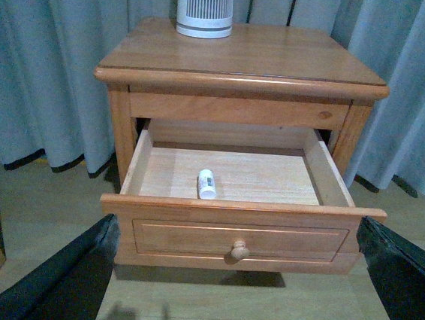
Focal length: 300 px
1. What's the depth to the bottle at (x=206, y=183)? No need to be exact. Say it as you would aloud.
fifty-two centimetres
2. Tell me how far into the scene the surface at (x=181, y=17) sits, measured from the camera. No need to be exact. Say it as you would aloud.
sixty-four centimetres
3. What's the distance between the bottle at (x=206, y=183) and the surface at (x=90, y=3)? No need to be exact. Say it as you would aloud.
fifty-three centimetres
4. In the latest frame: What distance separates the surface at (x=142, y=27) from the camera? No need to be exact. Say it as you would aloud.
sixty-seven centimetres
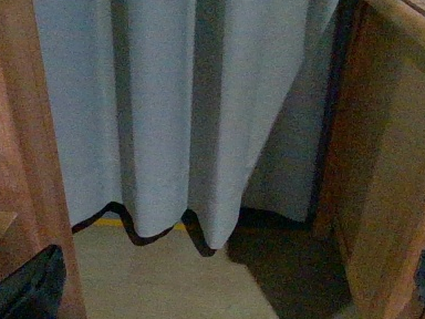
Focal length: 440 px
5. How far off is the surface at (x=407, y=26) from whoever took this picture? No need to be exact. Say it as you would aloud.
forty-two centimetres
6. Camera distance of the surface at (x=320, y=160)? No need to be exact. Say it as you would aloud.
eighty-four centimetres
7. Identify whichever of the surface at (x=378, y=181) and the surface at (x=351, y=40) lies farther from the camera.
the surface at (x=351, y=40)
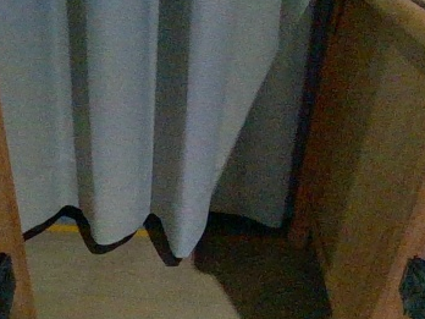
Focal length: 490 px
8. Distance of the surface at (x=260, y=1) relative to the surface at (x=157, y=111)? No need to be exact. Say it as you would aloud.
twenty-two centimetres
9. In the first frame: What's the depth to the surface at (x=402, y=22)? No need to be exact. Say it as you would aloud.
seventy-three centimetres
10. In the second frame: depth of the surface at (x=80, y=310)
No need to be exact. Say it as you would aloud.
forty-four centimetres
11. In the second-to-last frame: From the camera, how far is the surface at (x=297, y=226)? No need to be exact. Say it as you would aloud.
ninety-two centimetres
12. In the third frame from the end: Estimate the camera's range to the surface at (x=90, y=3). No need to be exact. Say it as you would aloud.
seventy-one centimetres
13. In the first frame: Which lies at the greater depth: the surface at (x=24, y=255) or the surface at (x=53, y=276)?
the surface at (x=24, y=255)
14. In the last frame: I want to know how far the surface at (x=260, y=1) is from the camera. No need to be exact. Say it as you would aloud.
sixty-eight centimetres
